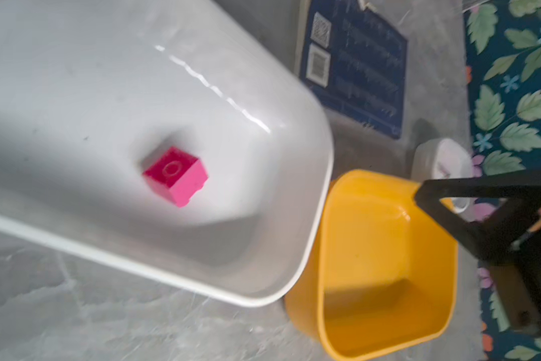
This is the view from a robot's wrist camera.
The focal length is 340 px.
For a 8.9 centimetres opening, is the small pink lego located at 176,175 narrow enough?
Answer:
Yes
Give the depth of the small pink lego located at 176,175 relative to the camera. In centimetres, please. Digits only.
Answer:
23.6
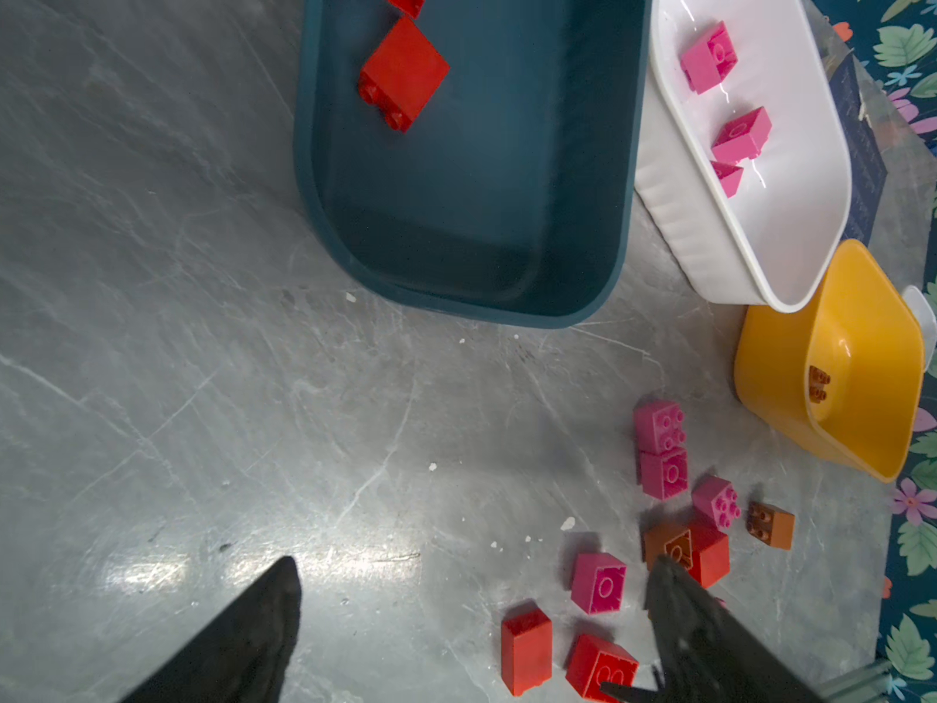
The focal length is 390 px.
Give the depth of the red lego located at 404,71 relative to the camera. In centimetres, please. Digits only.
Answer:
20.1
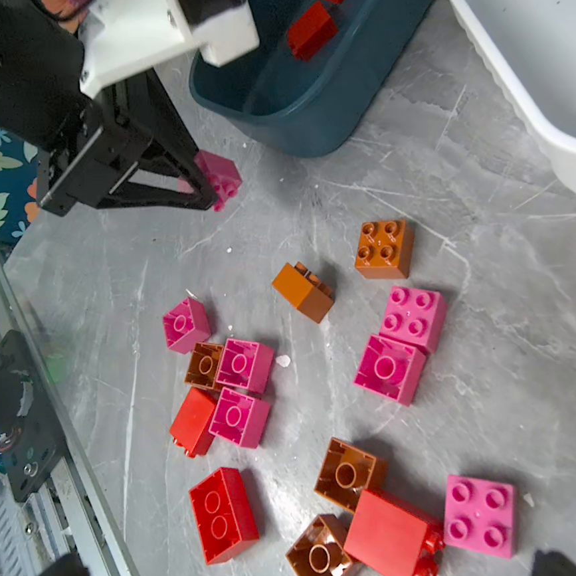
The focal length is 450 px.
Give the depth of the red lego located at 218,497 relative to the camera. In centimetres, please. Digits only.
Answer:
30.0
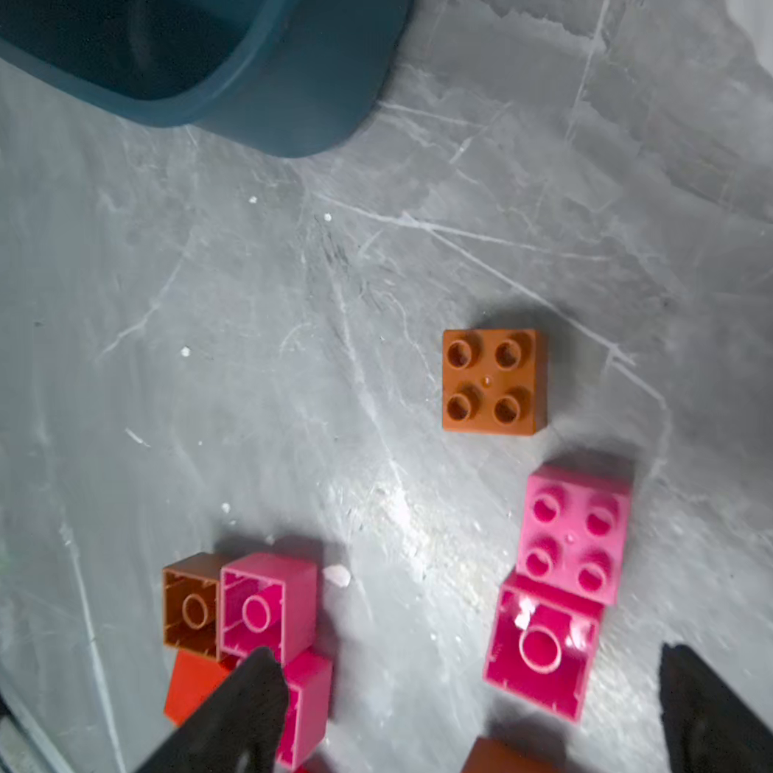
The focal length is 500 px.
Give the depth of the pink brick located at 574,506 relative to the camera. In centimetres, please. Digits only.
Answer:
15.2
